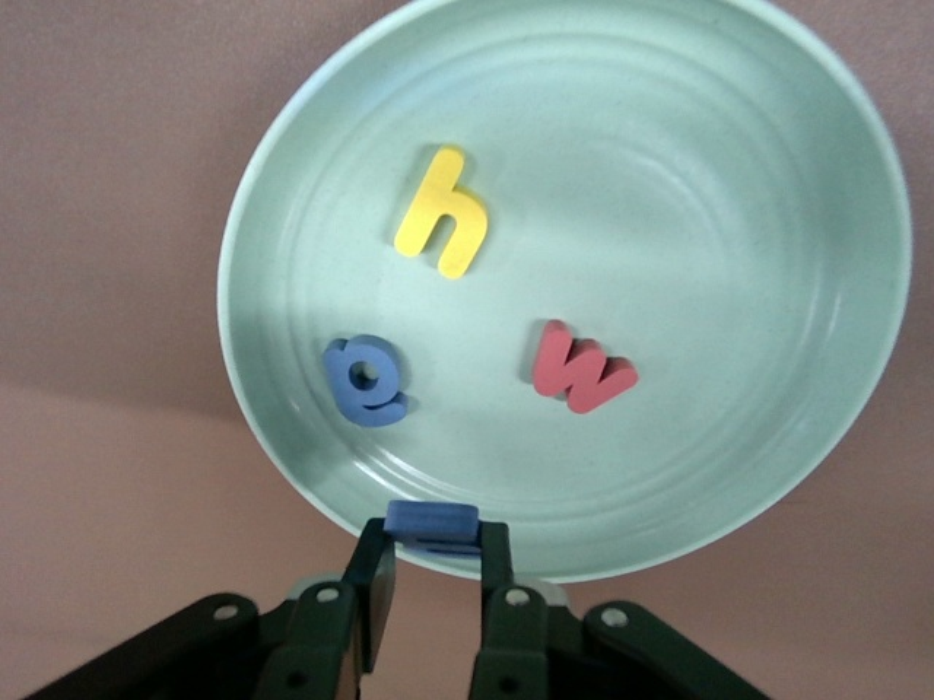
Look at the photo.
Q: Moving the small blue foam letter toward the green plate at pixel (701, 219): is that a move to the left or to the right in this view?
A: right
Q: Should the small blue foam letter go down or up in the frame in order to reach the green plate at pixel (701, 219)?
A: up
